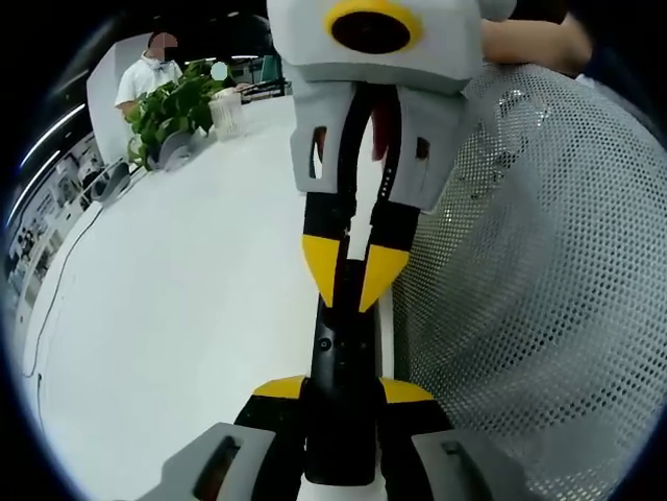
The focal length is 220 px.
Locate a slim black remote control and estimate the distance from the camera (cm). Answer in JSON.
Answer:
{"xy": [339, 354], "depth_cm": 11.6}

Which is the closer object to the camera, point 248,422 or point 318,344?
point 248,422

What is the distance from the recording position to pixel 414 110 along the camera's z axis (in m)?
0.074

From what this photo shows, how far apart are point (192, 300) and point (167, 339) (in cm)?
4.6

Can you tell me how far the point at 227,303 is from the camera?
16.6 cm

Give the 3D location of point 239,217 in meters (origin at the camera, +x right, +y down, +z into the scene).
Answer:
(-0.124, -0.057, 0.236)

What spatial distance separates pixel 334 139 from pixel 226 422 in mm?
181

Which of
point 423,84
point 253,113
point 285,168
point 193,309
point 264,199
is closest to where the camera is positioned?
point 423,84

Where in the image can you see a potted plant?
(172, 110)

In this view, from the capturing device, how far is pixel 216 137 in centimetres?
49.7

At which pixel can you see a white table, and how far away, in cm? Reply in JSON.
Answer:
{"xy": [177, 303], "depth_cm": 16.3}

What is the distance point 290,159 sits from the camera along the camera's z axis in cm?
33.2

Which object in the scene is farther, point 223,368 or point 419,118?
point 223,368

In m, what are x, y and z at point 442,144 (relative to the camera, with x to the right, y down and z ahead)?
(0.044, -0.054, 0.080)

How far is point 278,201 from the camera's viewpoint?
25.1cm

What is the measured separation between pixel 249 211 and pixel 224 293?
115 millimetres

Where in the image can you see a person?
(146, 73)

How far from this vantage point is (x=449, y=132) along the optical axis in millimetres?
76

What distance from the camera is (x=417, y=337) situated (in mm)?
146

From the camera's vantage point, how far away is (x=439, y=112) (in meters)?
0.071

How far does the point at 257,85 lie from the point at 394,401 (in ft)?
6.571
